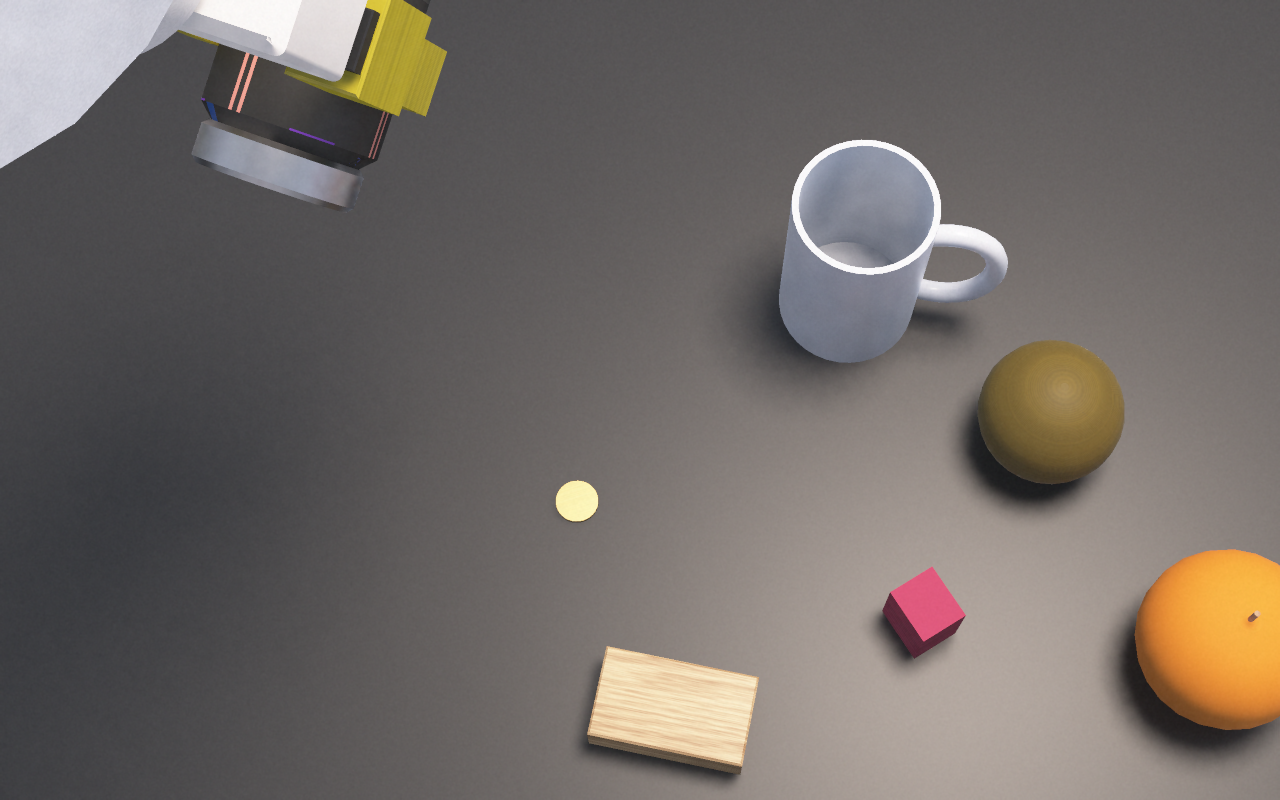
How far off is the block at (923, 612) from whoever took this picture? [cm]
The block at (923, 612) sits about 85.6cm away.
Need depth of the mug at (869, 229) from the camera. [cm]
Estimated at 93.4cm.
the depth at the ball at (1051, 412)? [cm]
Around 85.6cm.
